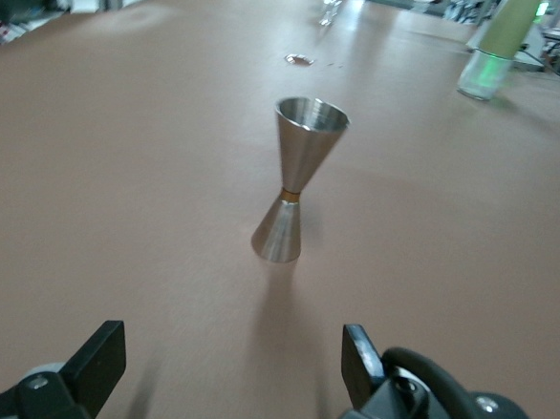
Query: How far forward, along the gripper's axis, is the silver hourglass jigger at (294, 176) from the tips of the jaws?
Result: Close to 92 millimetres.
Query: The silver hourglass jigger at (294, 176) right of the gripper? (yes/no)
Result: Yes.
